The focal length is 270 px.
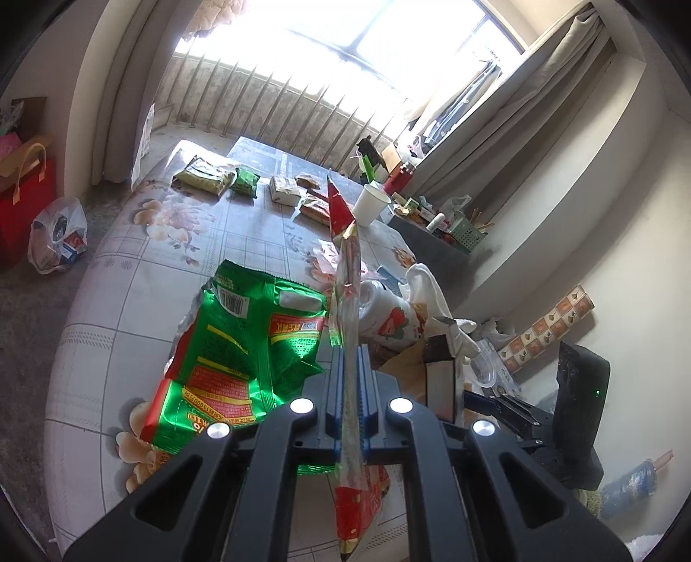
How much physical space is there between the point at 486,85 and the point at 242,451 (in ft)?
6.52

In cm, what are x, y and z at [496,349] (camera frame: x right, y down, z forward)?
(99.7, 37.3, 152.3)

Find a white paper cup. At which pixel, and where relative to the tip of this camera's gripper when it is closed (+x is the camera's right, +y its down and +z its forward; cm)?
(371, 204), offset (6.0, -23.6, 45.4)

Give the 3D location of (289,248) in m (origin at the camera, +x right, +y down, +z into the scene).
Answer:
(-0.086, -0.067, 0.403)

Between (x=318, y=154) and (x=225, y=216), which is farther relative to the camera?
(x=318, y=154)

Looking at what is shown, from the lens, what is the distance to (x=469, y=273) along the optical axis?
143.5 centimetres

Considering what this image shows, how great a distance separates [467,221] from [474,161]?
358 mm

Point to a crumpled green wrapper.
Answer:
(242, 346)

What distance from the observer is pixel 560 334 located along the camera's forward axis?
1162 mm

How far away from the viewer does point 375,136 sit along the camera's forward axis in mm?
2009

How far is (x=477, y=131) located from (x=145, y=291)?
1475 mm

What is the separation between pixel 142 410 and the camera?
145 mm

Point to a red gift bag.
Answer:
(26, 202)

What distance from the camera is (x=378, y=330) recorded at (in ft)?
0.91

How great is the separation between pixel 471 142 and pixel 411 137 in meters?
0.71

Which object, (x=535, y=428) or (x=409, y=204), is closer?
(x=535, y=428)

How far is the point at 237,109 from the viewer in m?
1.60

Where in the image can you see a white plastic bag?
(58,235)

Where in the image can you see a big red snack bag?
(345, 276)

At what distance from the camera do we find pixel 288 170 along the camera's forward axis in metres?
0.73

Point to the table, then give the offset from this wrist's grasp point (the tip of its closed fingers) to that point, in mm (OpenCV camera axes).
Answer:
[129, 302], offset (-211, -24, 67)

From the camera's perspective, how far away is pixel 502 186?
4.210ft

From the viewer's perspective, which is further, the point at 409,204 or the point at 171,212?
the point at 409,204
